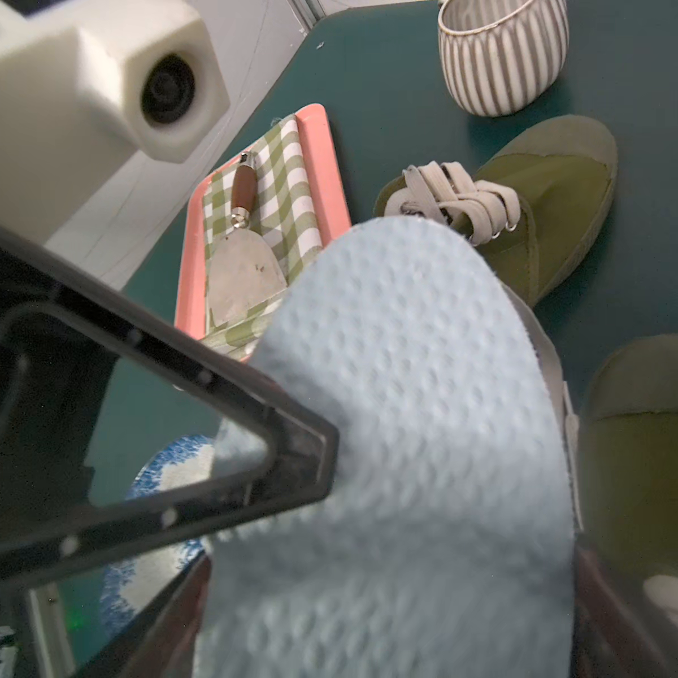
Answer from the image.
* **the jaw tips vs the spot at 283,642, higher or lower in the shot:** higher
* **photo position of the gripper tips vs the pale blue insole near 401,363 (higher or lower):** lower
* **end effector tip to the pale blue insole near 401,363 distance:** 4.6 centimetres
